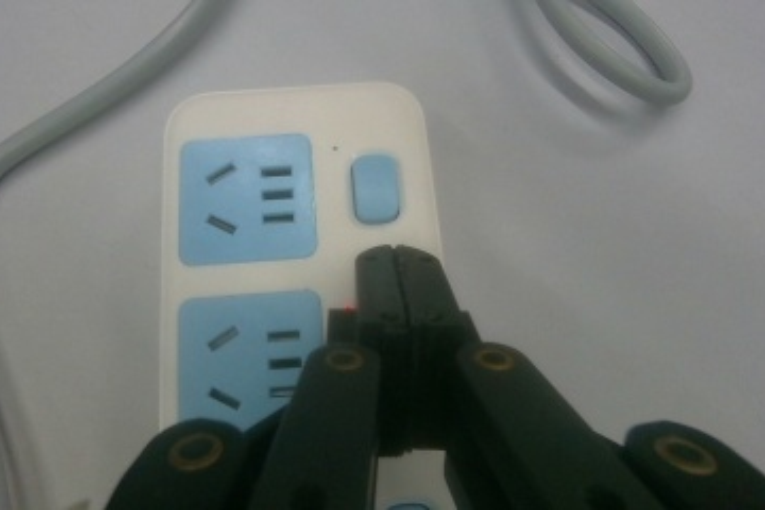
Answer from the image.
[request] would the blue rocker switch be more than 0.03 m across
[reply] No
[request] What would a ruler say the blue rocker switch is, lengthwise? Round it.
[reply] About 0.02 m
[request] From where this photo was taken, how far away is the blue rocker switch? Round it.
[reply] About 0.12 m
